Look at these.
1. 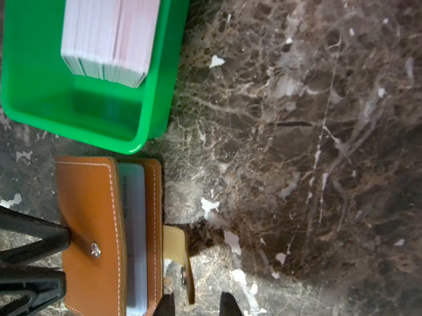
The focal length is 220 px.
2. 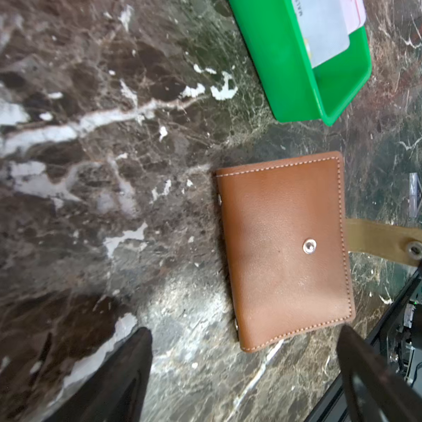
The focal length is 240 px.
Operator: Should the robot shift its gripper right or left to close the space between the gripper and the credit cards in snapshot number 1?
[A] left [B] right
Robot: A
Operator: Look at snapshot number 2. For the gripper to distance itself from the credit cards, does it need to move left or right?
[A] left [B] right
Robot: A
